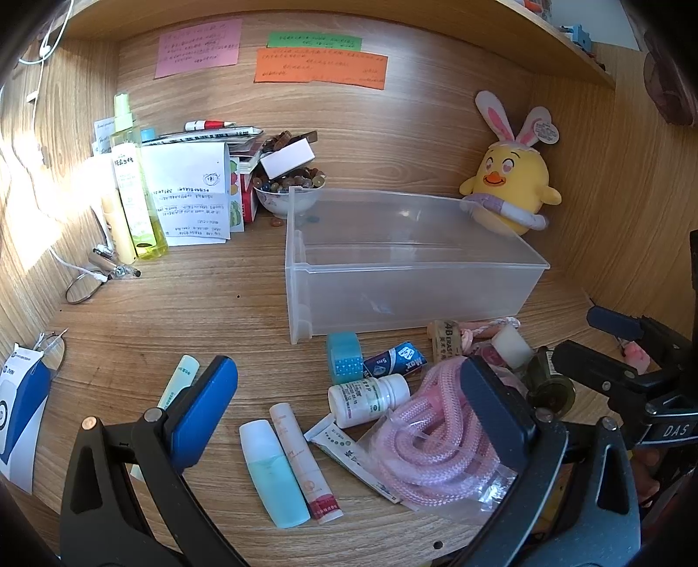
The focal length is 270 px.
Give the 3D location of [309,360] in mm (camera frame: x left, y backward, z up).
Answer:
(32, -206, -60)

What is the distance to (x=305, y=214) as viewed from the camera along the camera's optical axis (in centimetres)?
30.9

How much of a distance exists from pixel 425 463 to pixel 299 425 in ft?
0.289

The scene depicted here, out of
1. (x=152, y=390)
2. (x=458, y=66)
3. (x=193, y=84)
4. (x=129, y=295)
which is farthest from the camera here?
(x=458, y=66)

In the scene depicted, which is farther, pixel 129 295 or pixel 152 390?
pixel 129 295

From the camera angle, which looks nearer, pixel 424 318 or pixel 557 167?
pixel 424 318

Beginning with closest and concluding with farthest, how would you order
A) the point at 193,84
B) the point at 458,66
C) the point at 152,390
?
the point at 152,390 → the point at 193,84 → the point at 458,66

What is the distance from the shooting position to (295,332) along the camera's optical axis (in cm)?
20.7

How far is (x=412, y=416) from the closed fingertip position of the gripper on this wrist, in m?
0.059

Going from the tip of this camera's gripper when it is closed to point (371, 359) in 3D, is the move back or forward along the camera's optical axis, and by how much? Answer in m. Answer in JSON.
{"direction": "forward", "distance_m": 0.073}

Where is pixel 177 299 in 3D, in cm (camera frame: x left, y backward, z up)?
(17.7, -23.7, -1.6)

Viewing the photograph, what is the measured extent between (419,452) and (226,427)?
0.409 feet

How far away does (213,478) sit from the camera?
0.391 feet

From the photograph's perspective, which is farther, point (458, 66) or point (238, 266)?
point (458, 66)

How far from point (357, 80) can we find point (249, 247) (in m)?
0.311

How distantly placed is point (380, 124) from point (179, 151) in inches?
12.47

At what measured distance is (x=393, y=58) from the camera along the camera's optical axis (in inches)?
12.59

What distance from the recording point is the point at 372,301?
0.206 metres

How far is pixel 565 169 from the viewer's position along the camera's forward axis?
1.099ft

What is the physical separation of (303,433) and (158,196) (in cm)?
30.7

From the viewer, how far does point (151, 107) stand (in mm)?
278

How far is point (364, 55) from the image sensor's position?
0.311m

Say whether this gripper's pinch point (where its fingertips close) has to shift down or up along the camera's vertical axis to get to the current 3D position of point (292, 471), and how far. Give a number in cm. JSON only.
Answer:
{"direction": "down", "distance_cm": 7.4}

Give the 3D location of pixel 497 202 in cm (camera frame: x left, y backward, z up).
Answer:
(-22.9, -36.2, 12.6)

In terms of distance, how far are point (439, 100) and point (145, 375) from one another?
1.824 feet

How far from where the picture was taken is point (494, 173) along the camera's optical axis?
0.382m

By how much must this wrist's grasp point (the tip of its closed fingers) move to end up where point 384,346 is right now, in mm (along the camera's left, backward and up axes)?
(-30, -93, -19)
